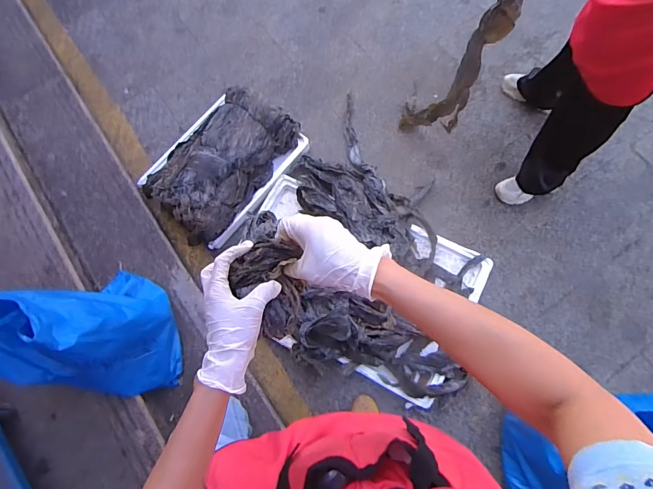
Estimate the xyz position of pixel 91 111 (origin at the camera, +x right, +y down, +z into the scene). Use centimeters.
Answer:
(-103.0, -58.1, 170.0)

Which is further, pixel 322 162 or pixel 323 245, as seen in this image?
pixel 322 162

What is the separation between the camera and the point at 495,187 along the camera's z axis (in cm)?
165.1

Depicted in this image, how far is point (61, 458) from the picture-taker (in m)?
1.18

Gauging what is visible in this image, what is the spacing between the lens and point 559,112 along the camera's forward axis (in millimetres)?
1430

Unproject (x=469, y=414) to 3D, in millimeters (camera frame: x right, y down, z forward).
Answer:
(512, 611, 1464)

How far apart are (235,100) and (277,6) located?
694 mm

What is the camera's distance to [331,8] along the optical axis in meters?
1.95

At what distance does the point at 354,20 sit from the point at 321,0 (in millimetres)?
201

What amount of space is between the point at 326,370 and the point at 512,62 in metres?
1.58

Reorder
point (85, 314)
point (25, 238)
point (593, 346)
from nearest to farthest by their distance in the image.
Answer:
point (85, 314) < point (25, 238) < point (593, 346)

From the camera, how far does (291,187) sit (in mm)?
1649

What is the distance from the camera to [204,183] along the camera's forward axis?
147.9 cm

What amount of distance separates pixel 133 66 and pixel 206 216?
2.995 feet

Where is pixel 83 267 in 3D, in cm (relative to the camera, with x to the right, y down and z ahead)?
(-88.3, 8.3, 141.0)

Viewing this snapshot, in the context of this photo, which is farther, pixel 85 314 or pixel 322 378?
pixel 322 378

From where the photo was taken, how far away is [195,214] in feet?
4.87

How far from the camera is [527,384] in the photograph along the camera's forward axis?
1.201ft

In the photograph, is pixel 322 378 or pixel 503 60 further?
pixel 503 60

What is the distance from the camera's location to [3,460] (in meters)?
1.02

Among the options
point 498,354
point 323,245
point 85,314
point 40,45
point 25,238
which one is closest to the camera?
point 498,354

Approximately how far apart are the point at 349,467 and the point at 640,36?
1229 millimetres

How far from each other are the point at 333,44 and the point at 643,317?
1.72 meters
